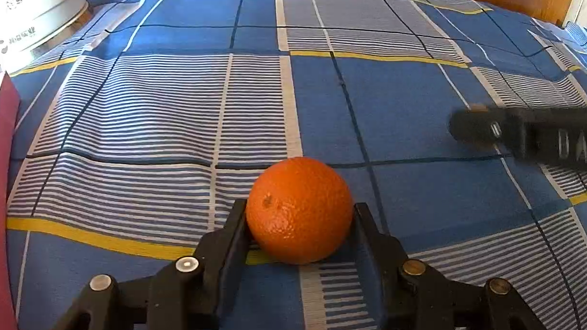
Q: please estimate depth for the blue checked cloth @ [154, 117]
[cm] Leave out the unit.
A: 15.8
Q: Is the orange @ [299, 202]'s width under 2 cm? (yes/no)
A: No
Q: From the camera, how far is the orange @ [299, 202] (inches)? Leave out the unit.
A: 3.7
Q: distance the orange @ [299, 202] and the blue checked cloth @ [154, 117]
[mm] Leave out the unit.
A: 111
